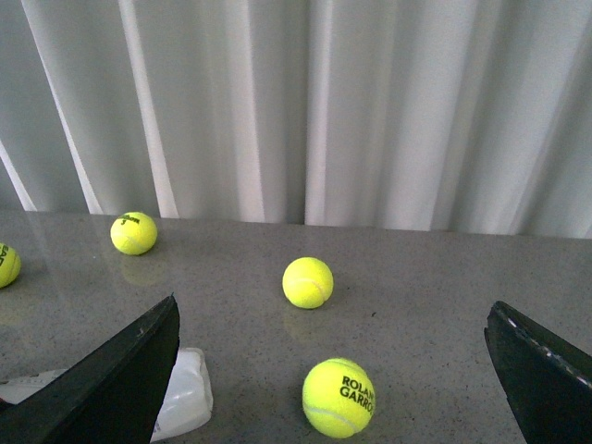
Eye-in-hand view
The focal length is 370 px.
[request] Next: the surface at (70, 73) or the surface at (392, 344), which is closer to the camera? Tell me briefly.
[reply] The surface at (392, 344), by the look of it.
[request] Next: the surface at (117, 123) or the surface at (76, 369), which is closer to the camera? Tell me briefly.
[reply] The surface at (76, 369), by the look of it.
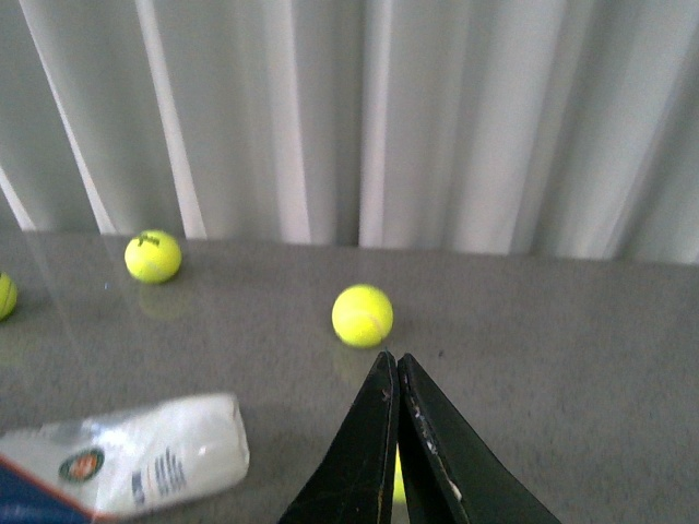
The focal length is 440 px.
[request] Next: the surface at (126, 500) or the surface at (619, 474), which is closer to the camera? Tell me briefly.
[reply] The surface at (126, 500), by the look of it.
